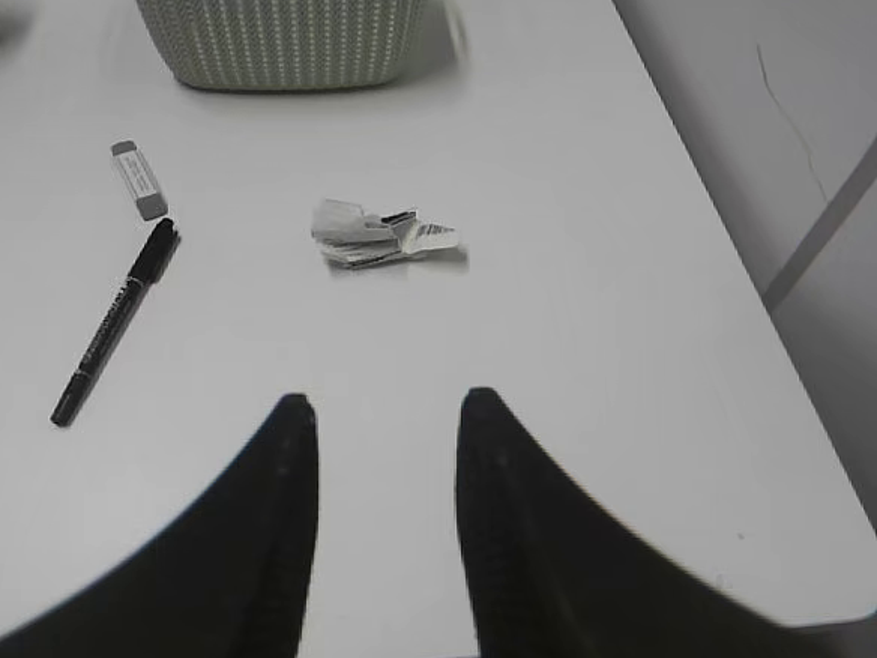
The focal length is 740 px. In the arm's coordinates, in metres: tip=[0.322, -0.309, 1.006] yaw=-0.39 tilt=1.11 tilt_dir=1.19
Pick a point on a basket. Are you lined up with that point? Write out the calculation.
Basket: pixel (232, 24)
Where the gripper would land if lowered vertically: below the image
Error right in the image ≈ -0.093 m
Error up in the image ≈ 0.366 m
Image right, in the arm's axes = (cos(yaw), sin(yaw)) = (cos(-0.39), sin(-0.39)) = (0.925, -0.380)
Image up, in the arm's axes = (-sin(yaw), cos(yaw)) = (0.380, 0.925)
Move = error right * image right + error up * image up = -0.093 * (0.925, -0.380) + 0.366 * (0.380, 0.925) = (0.053, 0.374) m
Goal = tip + move = (0.322, -0.309) + (0.053, 0.374) = (0.375, 0.065) m
Length of the move = sqrt(0.053^2 + 0.374^2) = 0.378 m
Lined up (within 0.02 m)? 0.378 >= 0.02, so no
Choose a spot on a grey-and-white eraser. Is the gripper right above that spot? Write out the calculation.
Grey-and-white eraser: pixel (131, 162)
Where the gripper would land if lowered vertically: below the image
Error right in the image ≈ -0.153 m
Error up in the image ≈ 0.294 m
Image right, in the arm's axes = (cos(yaw), sin(yaw)) = (cos(-0.39), sin(-0.39)) = (0.925, -0.380)
Image up, in the arm's axes = (-sin(yaw), cos(yaw)) = (0.380, 0.925)
Move = error right * image right + error up * image up = -0.153 * (0.925, -0.380) + 0.294 * (0.380, 0.925) = (-0.030, 0.330) m
Goal = tip + move = (0.322, -0.309) + (-0.030, 0.330) = (0.292, 0.021) m
Length of the move = sqrt((-0.030)^2 + 0.330^2) = 0.331 m
Lined up (within 0.02 m)? 0.331 >= 0.02, so no
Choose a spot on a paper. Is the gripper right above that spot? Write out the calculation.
Paper: pixel (355, 238)
Where the gripper would land if lowered vertically: below the image
Error right in the image ≈ -0.017 m
Error up in the image ≈ 0.232 m
Image right, in the arm's axes = (cos(yaw), sin(yaw)) = (cos(-0.39), sin(-0.39)) = (0.925, -0.380)
Image up, in the arm's axes = (-sin(yaw), cos(yaw)) = (0.380, 0.925)
Move = error right * image right + error up * image up = -0.017 * (0.925, -0.380) + 0.232 * (0.380, 0.925) = (0.072, 0.221) m
Goal = tip + move = (0.322, -0.309) + (0.072, 0.221) = (0.394, -0.088) m
Length of the move = sqrt(0.072^2 + 0.221^2) = 0.232 m
Lined up (within 0.02 m)? 0.232 >= 0.02, so no
